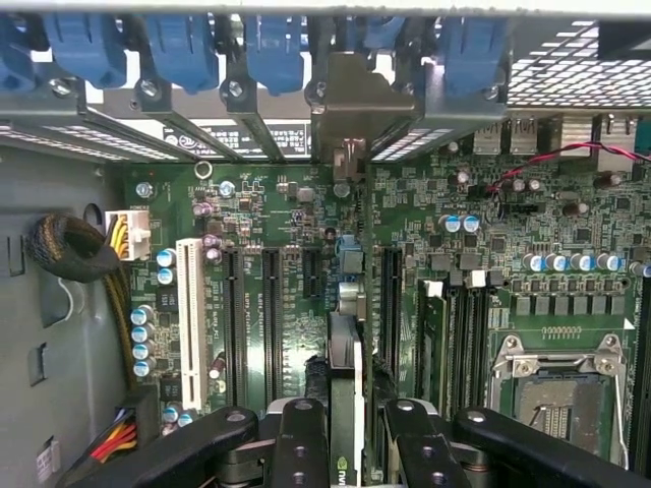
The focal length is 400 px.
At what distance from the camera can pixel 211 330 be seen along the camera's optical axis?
8.25 inches

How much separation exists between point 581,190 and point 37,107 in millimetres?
234

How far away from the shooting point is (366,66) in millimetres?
93

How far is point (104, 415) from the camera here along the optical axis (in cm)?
19.2

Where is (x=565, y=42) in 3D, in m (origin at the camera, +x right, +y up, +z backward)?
(0.062, 0.053, -0.102)

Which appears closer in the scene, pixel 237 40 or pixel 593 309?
pixel 237 40

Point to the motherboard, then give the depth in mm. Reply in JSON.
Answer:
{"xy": [296, 245], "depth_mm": 208}

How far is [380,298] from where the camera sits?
21.0 cm

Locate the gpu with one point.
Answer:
[345, 377]

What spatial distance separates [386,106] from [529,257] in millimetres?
151

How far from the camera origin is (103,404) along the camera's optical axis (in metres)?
0.192

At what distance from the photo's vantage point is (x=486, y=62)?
0.084 m

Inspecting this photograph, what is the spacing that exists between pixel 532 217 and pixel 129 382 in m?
0.230

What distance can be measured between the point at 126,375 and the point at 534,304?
0.722ft

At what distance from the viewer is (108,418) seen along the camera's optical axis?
19.6 cm

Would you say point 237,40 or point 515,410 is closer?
point 237,40

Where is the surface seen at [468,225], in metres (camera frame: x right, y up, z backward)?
(0.073, 0.012, -0.204)

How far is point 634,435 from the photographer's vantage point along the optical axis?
0.224 meters

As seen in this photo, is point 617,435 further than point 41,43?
Yes
